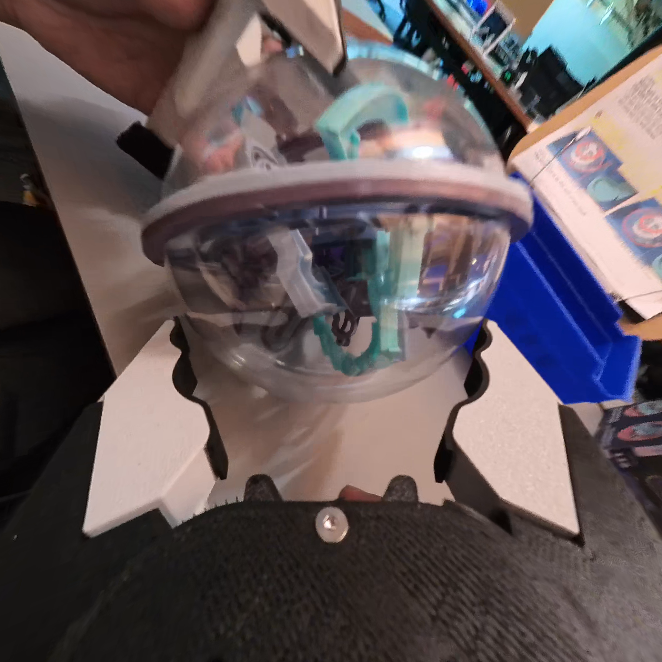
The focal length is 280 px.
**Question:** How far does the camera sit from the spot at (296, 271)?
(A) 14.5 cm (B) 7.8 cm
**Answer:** B

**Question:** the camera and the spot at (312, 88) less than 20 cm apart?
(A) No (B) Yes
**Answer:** B

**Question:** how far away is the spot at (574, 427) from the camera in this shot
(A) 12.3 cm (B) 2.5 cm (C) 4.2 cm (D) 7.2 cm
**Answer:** D

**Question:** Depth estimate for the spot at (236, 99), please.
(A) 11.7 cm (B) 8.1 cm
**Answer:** B

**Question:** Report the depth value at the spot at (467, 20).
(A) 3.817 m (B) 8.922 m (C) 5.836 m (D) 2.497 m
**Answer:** A

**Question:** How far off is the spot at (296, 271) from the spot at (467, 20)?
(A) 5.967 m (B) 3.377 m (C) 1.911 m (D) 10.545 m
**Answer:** A

